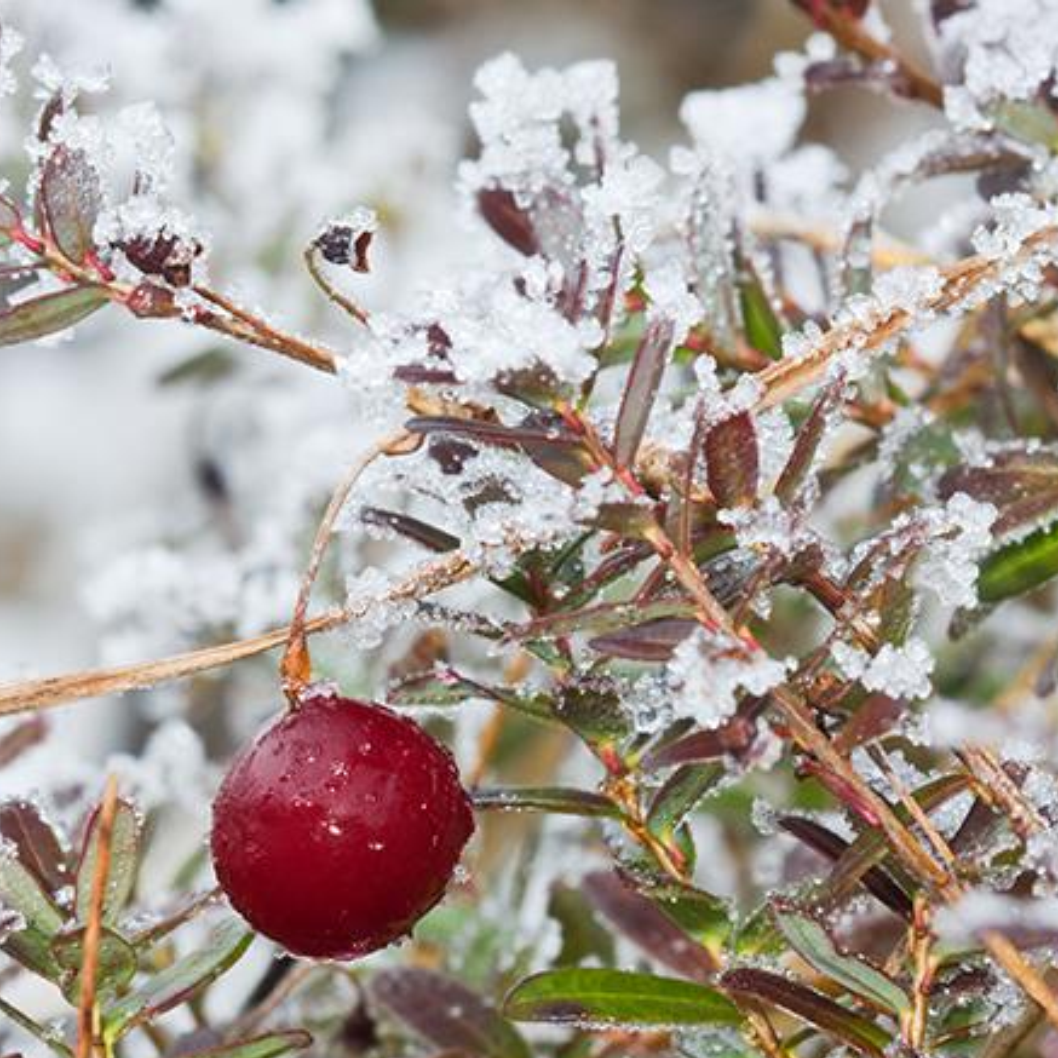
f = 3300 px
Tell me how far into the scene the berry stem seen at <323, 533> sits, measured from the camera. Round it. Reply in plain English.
In this image, the depth of the berry stem seen at <323, 533> is roughly 17cm.

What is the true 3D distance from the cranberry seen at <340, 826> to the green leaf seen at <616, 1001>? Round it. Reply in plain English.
Measured point to point, the cranberry seen at <340, 826> and the green leaf seen at <616, 1001> are 2cm apart.

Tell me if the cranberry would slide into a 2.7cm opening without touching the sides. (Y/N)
Y

